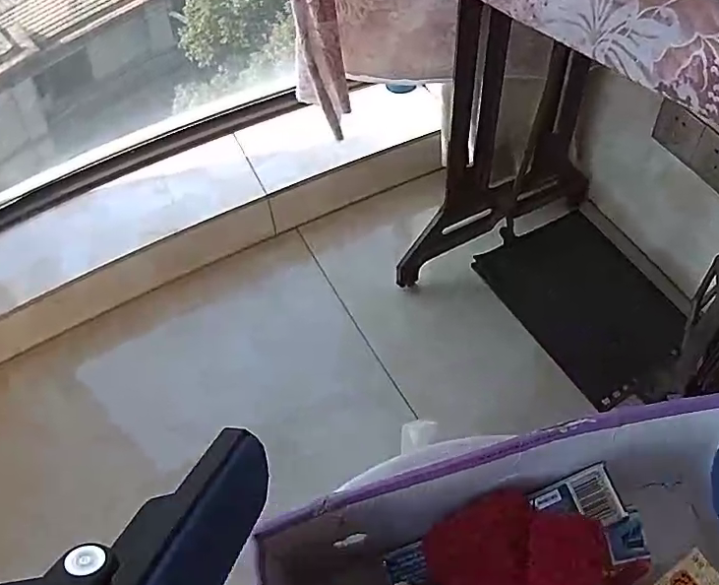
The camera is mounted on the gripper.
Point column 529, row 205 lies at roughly 0.969 metres from the camera.
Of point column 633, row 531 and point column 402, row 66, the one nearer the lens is point column 633, row 531.
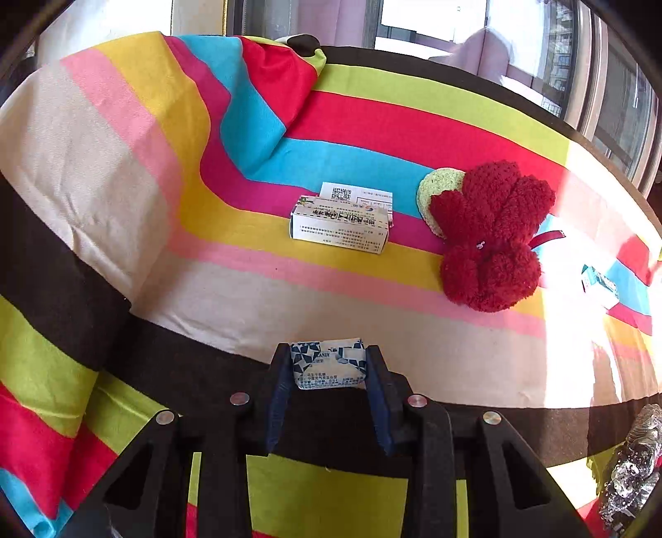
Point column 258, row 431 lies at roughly 0.065 metres from the camera.
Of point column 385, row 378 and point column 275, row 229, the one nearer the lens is point column 385, row 378.
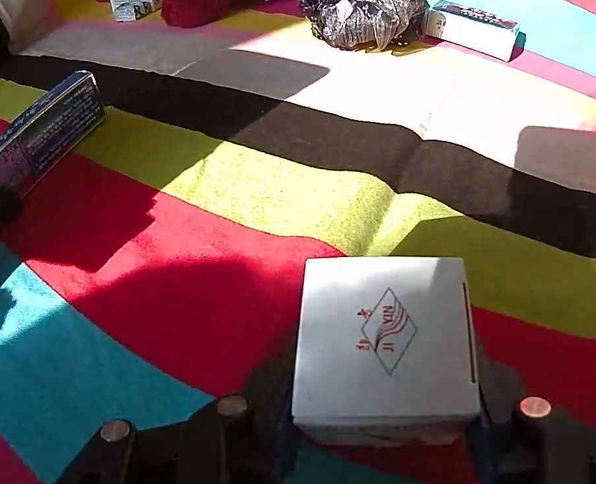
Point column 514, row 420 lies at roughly 0.069 metres from the camera.
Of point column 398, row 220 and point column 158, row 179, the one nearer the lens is point column 398, row 220.
